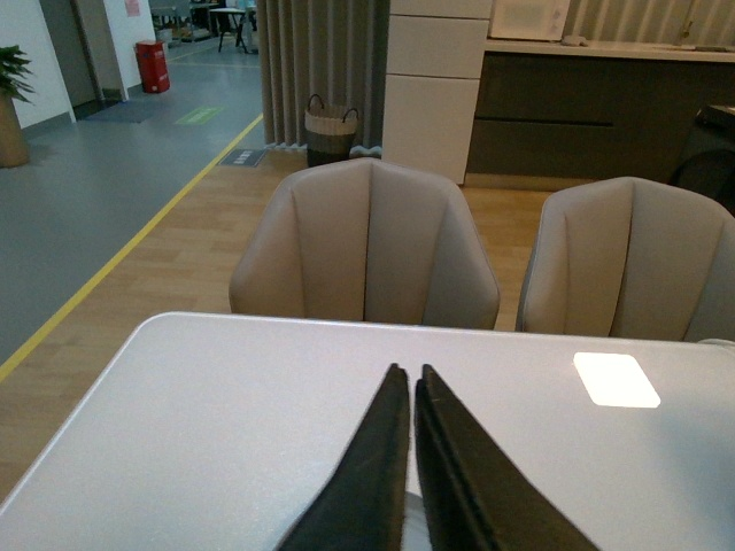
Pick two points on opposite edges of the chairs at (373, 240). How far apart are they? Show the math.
Real size ≈ 40.2 cm
Edge pixels: (254, 233), (482, 248)
Size in the image = sqrt((482 - 254)^2 + (248 - 233)^2) = 228 px
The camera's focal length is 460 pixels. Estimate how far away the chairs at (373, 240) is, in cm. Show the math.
Depth = focal length * real size / size in the image = 460 * 40.2 / 228 = 81.1 cm
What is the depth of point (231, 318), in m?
0.75
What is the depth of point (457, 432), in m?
0.08
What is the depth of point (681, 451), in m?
0.54
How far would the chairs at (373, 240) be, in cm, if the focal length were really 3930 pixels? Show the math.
Depth = focal length * real size / size in the image = 3930 * 40.2 / 228 = 692.9 cm
